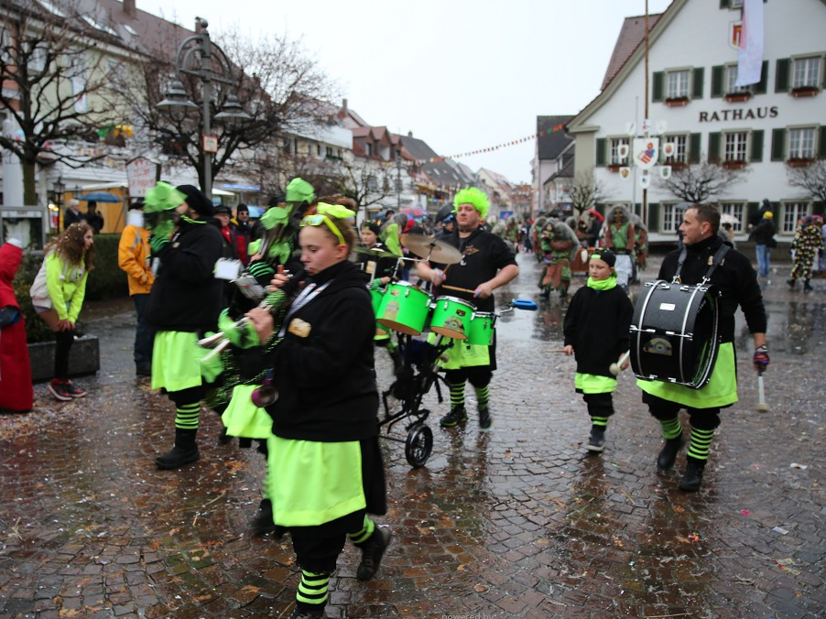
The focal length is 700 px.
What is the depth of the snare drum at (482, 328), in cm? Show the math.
Edges: (480, 311), (480, 345)
Real span ≈ 28.2 cm
Span in the image = 345 - 311 = 34 px
Depth = focal length * real span / span in the image = 700 * 28.2 / 34 = 580.6 cm
